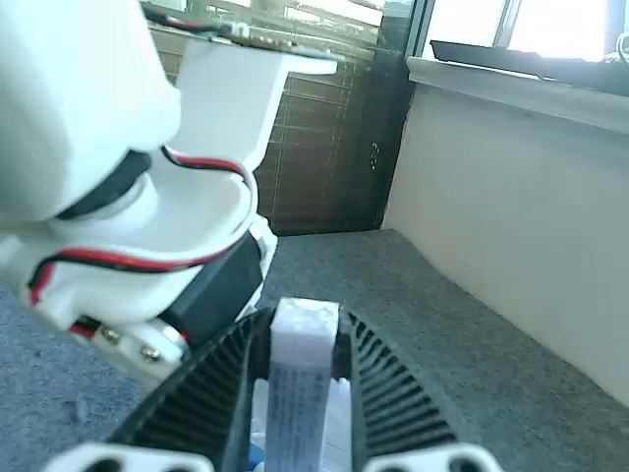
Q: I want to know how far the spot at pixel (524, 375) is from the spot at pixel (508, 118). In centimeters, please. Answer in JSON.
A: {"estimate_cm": 30.6}
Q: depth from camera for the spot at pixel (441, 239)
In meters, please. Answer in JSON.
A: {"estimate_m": 0.665}
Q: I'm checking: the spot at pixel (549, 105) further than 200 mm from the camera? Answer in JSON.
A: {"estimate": true}
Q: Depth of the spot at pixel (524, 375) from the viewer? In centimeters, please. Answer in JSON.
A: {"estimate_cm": 45.4}
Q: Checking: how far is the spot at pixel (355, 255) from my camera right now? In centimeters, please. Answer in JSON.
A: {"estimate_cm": 64.2}
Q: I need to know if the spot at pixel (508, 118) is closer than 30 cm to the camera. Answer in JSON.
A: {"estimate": false}
